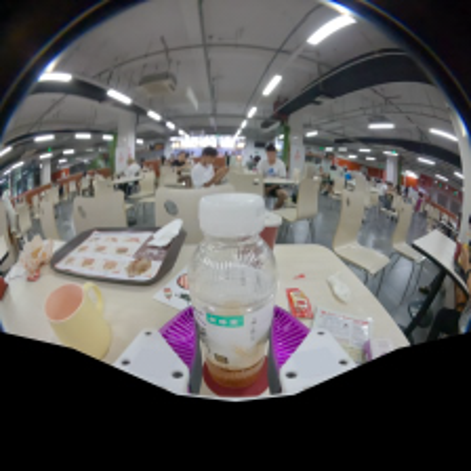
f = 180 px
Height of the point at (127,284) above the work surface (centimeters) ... 0
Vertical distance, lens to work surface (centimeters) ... 23
